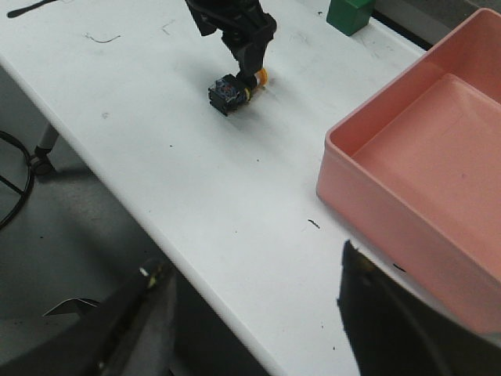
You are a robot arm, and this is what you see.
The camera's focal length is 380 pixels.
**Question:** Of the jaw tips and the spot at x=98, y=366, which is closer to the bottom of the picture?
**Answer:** The spot at x=98, y=366 is nearer the bottom of the picture than the jaw tips.

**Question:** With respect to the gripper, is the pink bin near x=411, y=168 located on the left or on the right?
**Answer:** The pink bin near x=411, y=168? right.

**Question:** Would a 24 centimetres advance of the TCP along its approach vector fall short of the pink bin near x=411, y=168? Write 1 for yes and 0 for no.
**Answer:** 1

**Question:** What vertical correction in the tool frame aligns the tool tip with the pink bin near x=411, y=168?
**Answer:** Move the gripper 8.0 centimetres down.

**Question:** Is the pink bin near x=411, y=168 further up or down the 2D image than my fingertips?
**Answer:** The pink bin near x=411, y=168 is further up in the 2D image.

